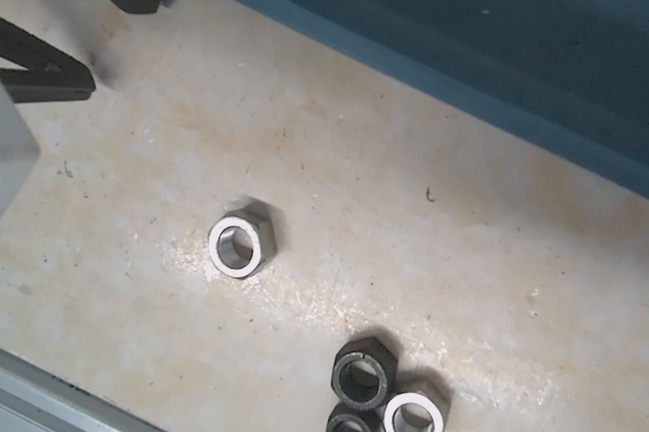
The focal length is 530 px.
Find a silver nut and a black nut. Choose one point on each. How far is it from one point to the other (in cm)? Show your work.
Silver nut: at (416, 412), depth ~ 21.5 cm
Black nut: at (364, 373), depth ~ 21.7 cm
Gap in the image plane ~ 2.5 cm
Depth gap = 21.7 - 21.5 = 0.2 cm
Distance = sqrt(gap in the image plane**2 + depth gap**2) = sqrt(2.5**2 + 0.2**2) = 2.5 cm
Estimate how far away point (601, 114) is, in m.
0.180
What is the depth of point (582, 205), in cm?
18.8
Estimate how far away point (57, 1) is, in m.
0.229
